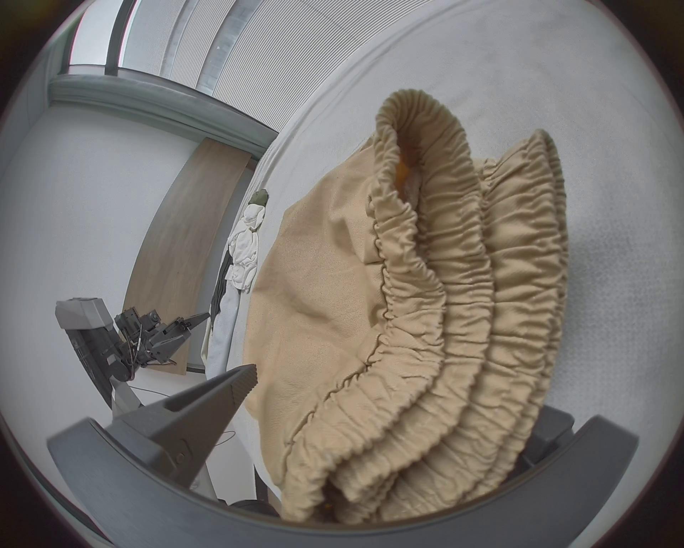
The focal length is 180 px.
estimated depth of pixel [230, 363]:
372 mm
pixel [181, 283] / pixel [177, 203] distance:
478 mm
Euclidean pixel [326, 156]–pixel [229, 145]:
1382 mm
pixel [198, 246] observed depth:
864 mm
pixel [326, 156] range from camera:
246 mm
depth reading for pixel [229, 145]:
1059 mm
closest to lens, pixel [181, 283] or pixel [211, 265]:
Pixel [181, 283]
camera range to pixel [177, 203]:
813 mm
